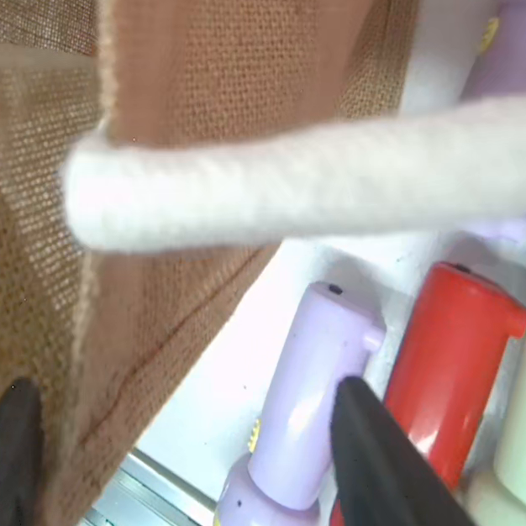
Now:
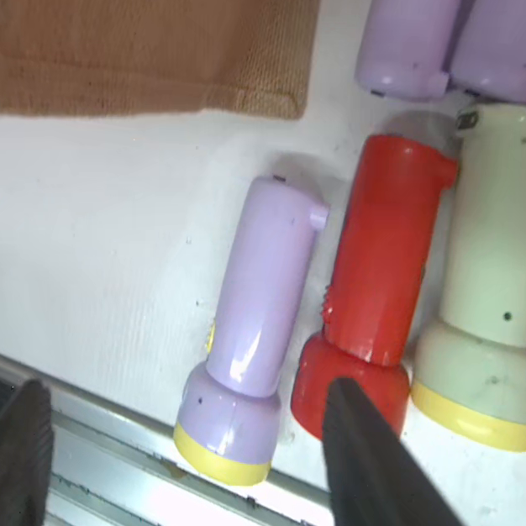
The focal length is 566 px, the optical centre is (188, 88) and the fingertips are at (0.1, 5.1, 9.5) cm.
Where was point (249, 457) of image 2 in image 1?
out of view
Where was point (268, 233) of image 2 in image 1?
[318, 350]
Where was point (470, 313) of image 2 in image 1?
out of view
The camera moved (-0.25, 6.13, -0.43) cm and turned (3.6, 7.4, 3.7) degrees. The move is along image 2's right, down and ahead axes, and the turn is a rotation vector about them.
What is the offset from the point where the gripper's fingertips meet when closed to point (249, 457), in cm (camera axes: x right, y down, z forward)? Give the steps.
Match in image 1: out of view, so can't triangulate
Depth ≈ 24.4 cm
Right of the camera ≈ 2.6 cm
Down from the camera ≈ 14.9 cm
Offset = (right, down, depth) - fingertips = (2.6, 14.9, 24.4) - (0.1, 5.1, 9.5) = (2.5, 9.8, 14.9) cm
Between the fingers? no
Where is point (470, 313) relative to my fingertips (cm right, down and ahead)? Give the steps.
Match in image 1: out of view, so can't triangulate
Depth ≈ 22.4 cm
Right of the camera ≈ 11.2 cm
Down from the camera ≈ 8.3 cm
Offset = (right, down, depth) - fingertips = (11.2, 8.3, 22.4) - (0.1, 5.1, 9.5) = (11.1, 3.2, 12.9) cm
Between the fingers? no
